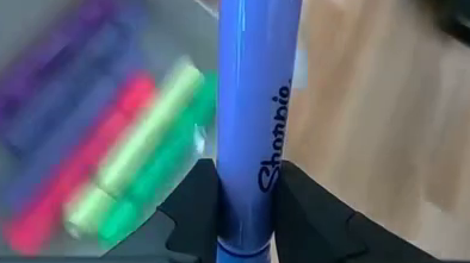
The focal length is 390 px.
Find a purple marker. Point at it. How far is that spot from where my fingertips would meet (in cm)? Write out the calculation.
Where the fingertips would meet: at (251, 183), depth ≈ 11.0 cm
Purple marker: at (1, 99), depth ≈ 20.9 cm
Forward = object depth − fingertip depth = 20.9 − 11.0 = 9.9 cm
Right of the fingertips ≈ -12.7 cm
Down from the fingertips ≈ -2.8 cm
Straight-line distance = √(forward² + right² + down²) = √(9.9² + (-12.7)² + (-2.8)²) = 16.3 cm
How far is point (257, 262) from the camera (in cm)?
9.6
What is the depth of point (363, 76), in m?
0.30
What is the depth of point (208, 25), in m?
0.25
